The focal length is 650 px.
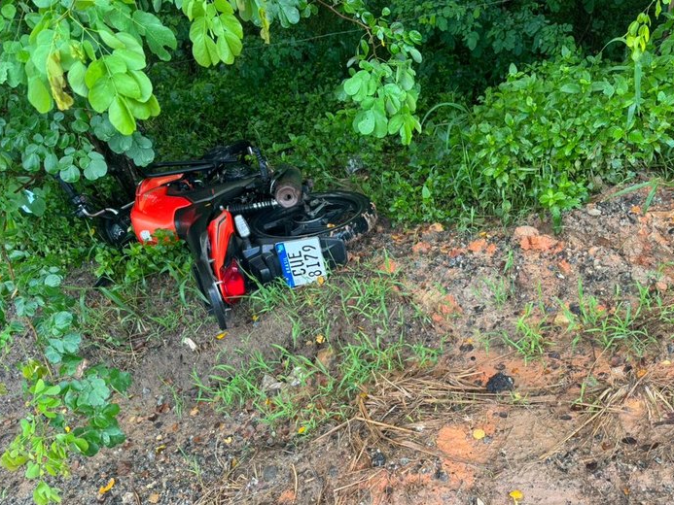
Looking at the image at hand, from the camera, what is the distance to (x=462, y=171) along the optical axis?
10.7ft

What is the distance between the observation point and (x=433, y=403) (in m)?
2.50

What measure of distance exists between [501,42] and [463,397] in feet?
7.50

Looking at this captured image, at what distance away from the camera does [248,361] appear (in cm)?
299

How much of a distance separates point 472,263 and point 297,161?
150cm

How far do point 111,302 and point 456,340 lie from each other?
1890 mm

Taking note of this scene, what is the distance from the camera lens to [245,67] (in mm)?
4801

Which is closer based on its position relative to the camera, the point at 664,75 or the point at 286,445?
the point at 286,445

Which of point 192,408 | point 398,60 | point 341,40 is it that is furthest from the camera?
point 341,40

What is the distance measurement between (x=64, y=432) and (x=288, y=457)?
2.66ft

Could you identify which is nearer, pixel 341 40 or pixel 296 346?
pixel 296 346

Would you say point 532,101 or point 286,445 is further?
point 532,101

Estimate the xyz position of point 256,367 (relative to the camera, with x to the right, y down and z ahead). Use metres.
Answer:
(-0.36, 0.51, 2.91)

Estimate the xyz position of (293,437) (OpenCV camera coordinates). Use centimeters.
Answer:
(-17, 73, 257)

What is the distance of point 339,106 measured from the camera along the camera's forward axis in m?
4.72

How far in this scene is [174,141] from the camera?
4826 millimetres

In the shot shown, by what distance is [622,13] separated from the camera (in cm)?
420

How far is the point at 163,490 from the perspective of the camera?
8.32 ft

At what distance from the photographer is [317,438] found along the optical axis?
253 cm

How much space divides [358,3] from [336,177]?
164cm

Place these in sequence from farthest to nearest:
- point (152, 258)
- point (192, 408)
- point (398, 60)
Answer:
point (152, 258), point (192, 408), point (398, 60)

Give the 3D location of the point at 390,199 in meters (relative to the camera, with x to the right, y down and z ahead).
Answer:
(0.29, -0.29, 3.54)

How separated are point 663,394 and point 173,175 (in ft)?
8.23
